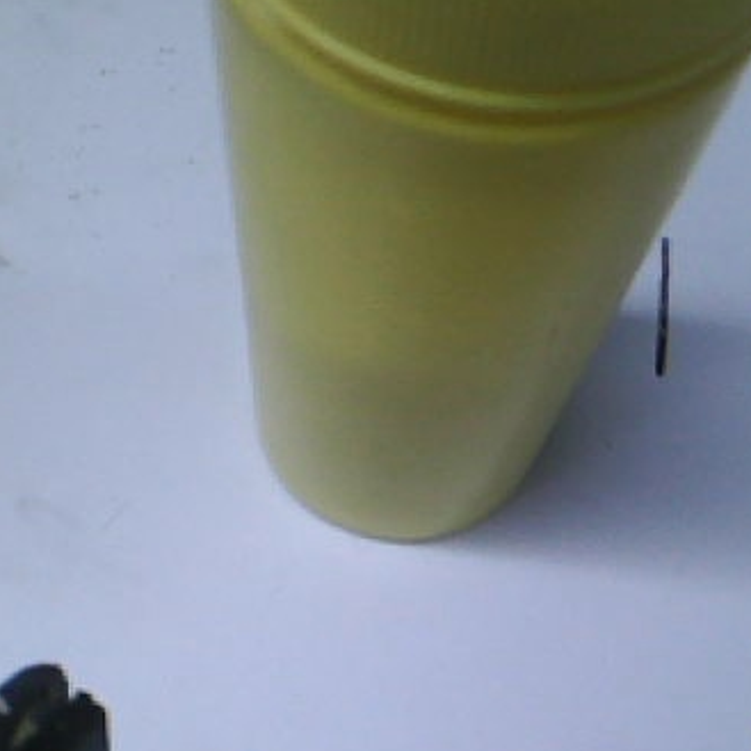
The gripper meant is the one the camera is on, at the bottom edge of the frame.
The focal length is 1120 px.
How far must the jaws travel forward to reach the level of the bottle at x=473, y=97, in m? roughly 0.012 m
